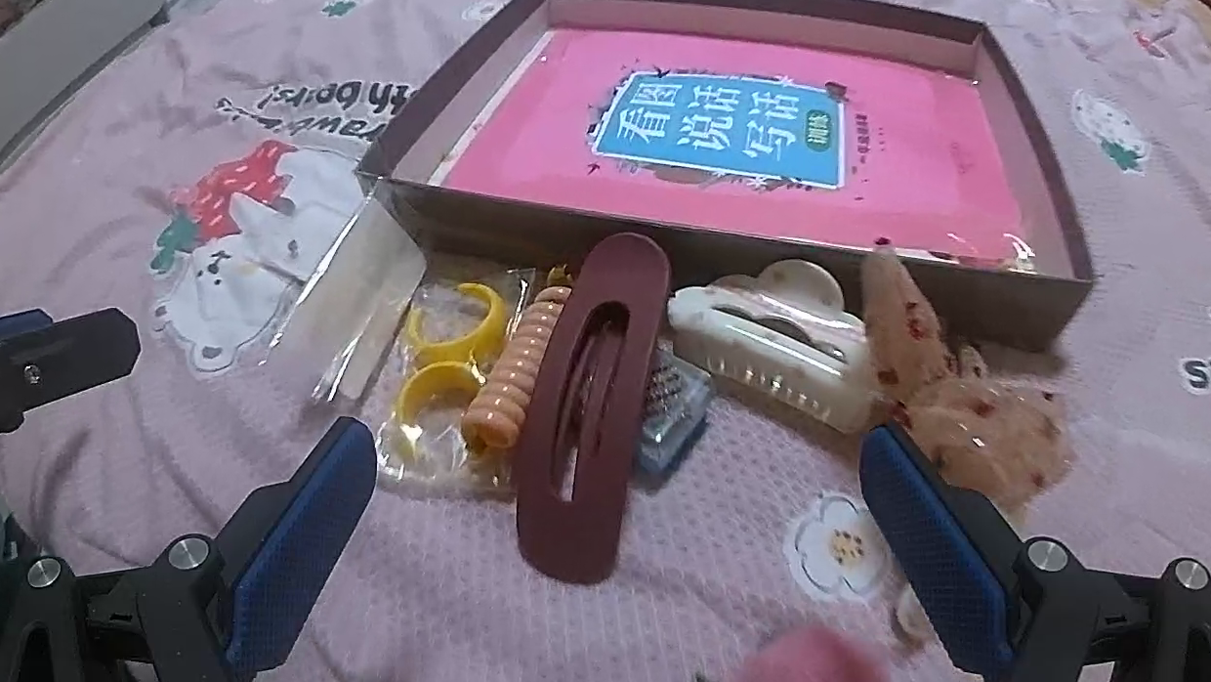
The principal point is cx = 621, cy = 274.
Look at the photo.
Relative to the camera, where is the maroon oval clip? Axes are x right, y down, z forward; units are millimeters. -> [-9, 41, 172]
